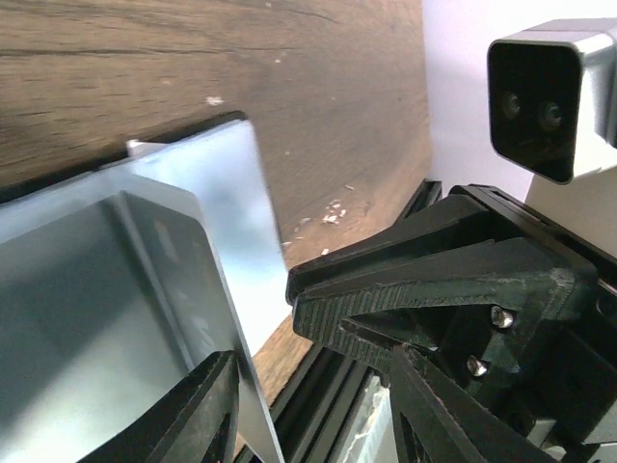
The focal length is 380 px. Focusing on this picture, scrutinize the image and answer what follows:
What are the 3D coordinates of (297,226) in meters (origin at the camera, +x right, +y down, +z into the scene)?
(-0.009, -0.005, 0.227)

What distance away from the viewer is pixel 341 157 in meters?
0.283

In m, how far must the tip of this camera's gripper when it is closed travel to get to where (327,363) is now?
0.187

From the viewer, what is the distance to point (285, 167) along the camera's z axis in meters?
0.215

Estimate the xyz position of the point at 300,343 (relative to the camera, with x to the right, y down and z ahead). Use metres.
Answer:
(-0.007, 0.067, 0.233)

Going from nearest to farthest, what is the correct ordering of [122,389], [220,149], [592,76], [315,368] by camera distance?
[592,76] < [122,389] < [220,149] < [315,368]

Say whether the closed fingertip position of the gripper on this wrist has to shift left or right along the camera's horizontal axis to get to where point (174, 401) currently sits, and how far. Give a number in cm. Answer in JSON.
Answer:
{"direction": "left", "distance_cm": 2.5}

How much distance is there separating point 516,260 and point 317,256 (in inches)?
5.92

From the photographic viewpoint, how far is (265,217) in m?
0.178

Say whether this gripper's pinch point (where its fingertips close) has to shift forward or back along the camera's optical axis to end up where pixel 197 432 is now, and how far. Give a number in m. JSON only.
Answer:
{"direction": "back", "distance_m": 0.028}

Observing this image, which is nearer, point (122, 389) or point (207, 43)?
point (122, 389)

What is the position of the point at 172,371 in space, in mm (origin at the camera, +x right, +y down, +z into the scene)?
(-53, 52, 142)

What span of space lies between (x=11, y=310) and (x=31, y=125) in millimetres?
49

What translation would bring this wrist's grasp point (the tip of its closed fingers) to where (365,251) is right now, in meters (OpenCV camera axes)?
(0.018, -0.029, 0.036)

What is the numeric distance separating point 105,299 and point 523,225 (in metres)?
0.141

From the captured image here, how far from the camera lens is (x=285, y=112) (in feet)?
0.701

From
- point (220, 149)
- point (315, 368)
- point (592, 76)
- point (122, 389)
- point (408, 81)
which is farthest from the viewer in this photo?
point (408, 81)

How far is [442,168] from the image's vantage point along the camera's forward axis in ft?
2.098

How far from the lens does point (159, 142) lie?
137 millimetres

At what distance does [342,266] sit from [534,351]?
0.066 metres

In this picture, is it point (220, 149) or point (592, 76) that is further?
point (220, 149)

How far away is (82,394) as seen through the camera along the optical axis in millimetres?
112

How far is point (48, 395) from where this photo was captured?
0.104 m

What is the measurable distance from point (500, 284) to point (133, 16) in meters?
0.146

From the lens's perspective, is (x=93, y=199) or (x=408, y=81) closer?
(x=93, y=199)

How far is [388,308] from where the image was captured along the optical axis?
0.117 meters

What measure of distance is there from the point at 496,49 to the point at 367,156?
209 mm
